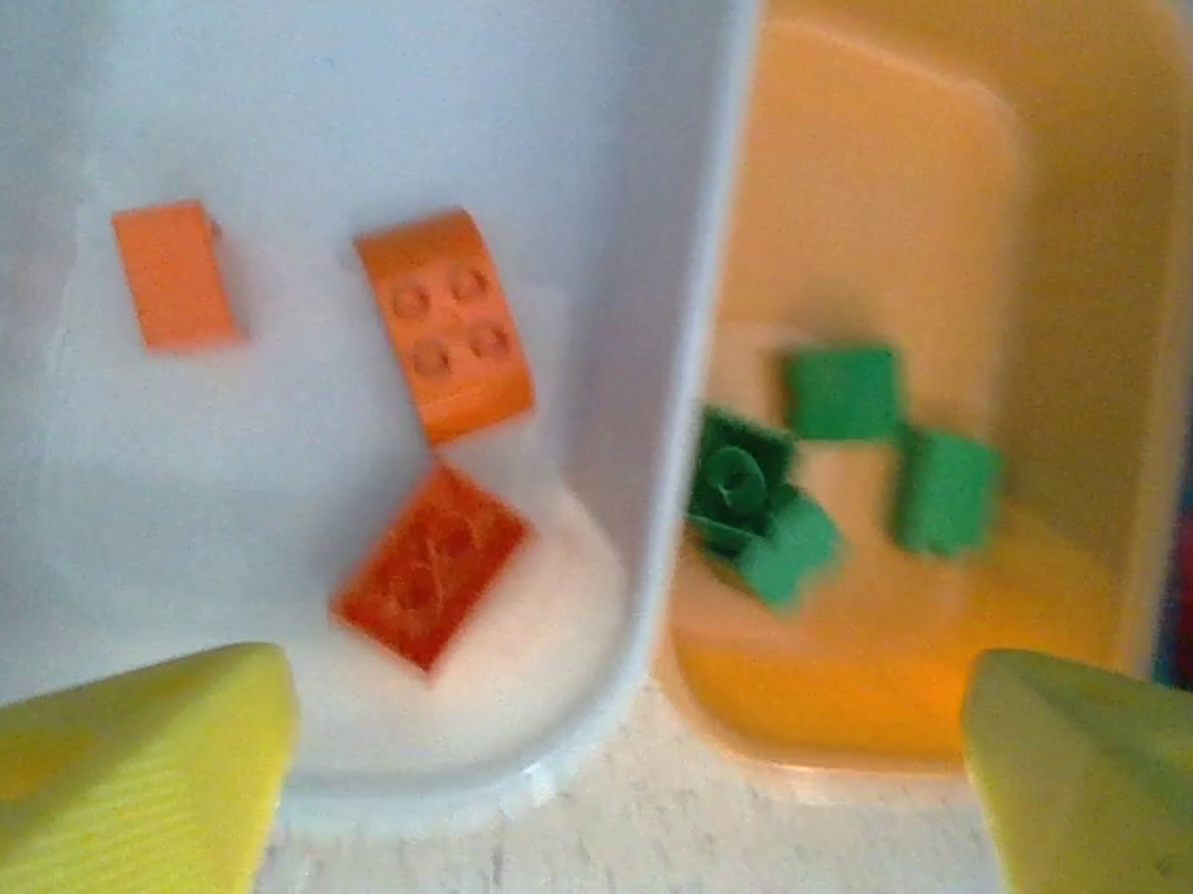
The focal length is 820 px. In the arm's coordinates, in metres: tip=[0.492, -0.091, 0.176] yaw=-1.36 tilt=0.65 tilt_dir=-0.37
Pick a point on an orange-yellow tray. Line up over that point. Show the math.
Orange-yellow tray: at (932, 185)
Going straight down, the gripper lands at: (437, 548)
Offset right in the picture ~ 0.175 m
Offset up in the picture ~ 0.120 m
Picture right, in the arm's axes = (cos(yaw), sin(yaw)) = (cos(-1.36), sin(-1.36)) = (0.209, -0.978)
Picture up, in the arm's axes = (-sin(yaw), cos(yaw)) = (0.978, 0.209)
Move = offset right * picture right + offset up * picture up = 0.175 * (0.209, -0.978) + 0.120 * (0.978, 0.209) = (0.154, -0.146) m
Goal = tip + move = (0.492, -0.091) + (0.154, -0.146) = (0.646, -0.237) m
Distance to move = sqrt(0.154**2 + (-0.146)**2) = 0.212 m
Lined up before moving (within 0.02 m)? 0.212 >= 0.02, so no
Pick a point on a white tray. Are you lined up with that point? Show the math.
White tray: at (365, 15)
Going straight down, the gripper lands at: (437, 548)
Offset right in the picture ~ -0.021 m
Offset up in the picture ~ 0.147 m
Picture right, in the arm's axes = (cos(yaw), sin(yaw)) = (cos(-1.36), sin(-1.36)) = (0.209, -0.978)
Picture up, in the arm's axes = (-sin(yaw), cos(yaw)) = (0.978, 0.209)
Move = offset right * picture right + offset up * picture up = -0.021 * (0.209, -0.978) + 0.147 * (0.978, 0.209) = (0.139, 0.051) m
Goal = tip + move = (0.492, -0.091) + (0.139, 0.051) = (0.631, -0.040) m
Distance to move = sqrt(0.139**2 + 0.051**2) = 0.148 m
Lined up (within 0.02 m)? 0.148 >= 0.02, so no
